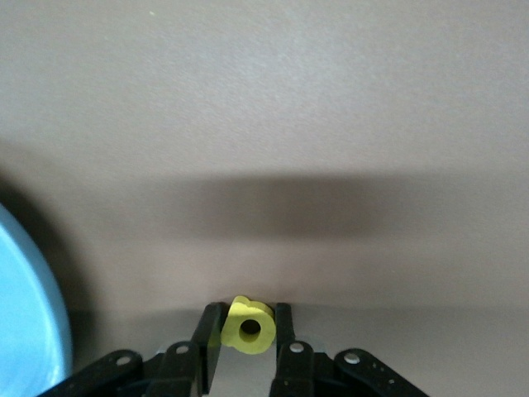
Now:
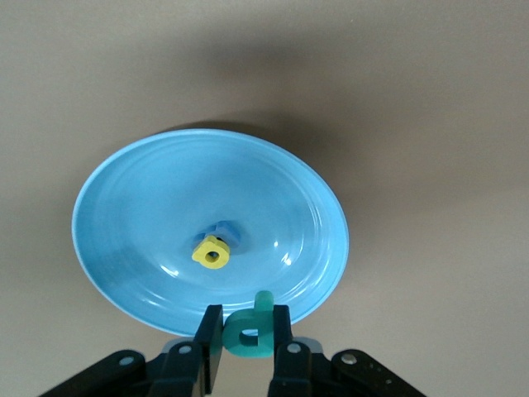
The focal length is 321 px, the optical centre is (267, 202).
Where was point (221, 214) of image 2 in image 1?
out of view
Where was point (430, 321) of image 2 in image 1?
out of view
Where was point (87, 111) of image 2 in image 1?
out of view
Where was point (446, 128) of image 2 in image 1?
[248, 219]
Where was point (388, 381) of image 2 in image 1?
on the gripper
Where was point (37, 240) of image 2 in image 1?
out of view
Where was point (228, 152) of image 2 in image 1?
out of view
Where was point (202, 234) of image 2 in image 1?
out of view
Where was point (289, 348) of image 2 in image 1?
on the gripper
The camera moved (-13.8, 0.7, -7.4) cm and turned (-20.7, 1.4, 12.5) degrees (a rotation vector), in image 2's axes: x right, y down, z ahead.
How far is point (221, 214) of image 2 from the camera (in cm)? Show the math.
In image 1: out of view, so can't triangulate
Estimated depth ≈ 24.0 cm
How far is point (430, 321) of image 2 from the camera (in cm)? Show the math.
In image 1: out of view, so can't triangulate
Estimated depth ≈ 32.3 cm
